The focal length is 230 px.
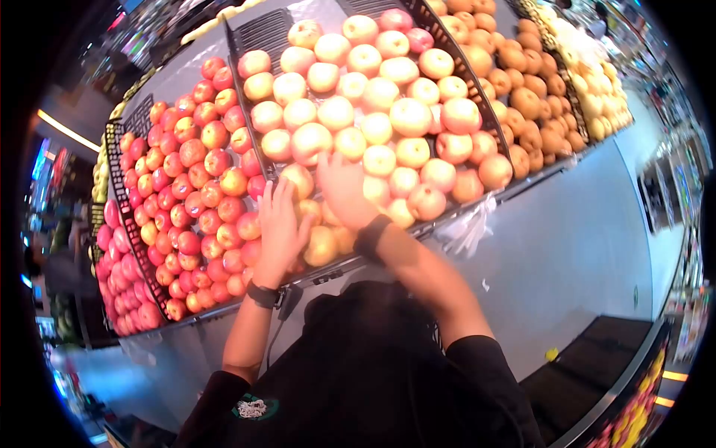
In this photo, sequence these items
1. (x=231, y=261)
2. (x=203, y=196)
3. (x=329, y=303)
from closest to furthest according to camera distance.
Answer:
1. (x=203, y=196)
2. (x=231, y=261)
3. (x=329, y=303)

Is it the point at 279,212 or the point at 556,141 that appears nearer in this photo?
the point at 279,212

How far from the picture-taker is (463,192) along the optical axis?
50.3 cm

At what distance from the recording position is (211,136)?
1.355 ft

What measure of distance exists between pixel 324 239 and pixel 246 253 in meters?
0.212

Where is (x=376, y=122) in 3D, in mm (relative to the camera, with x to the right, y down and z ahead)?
(15, -231, 469)

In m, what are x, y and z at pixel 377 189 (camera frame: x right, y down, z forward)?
(0.017, -0.078, 0.473)

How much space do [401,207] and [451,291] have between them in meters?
0.249

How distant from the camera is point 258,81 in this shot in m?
0.380

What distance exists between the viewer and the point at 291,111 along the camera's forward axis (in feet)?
1.396

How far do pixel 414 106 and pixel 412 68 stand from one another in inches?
4.24

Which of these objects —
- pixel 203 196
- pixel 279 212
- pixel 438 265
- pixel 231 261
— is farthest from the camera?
pixel 231 261

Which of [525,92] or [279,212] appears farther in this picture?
[525,92]

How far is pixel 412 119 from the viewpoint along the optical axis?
418 millimetres

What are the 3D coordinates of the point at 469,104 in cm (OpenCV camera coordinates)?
(20.7, -25.2, 39.2)

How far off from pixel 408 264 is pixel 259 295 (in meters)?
0.244

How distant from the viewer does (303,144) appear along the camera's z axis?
42.5 cm

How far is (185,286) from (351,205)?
546 mm

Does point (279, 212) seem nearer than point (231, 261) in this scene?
Yes

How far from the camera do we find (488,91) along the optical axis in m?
0.465

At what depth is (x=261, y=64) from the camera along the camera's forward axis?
0.381 meters

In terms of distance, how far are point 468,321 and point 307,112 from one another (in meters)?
0.483

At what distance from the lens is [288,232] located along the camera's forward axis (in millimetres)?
371
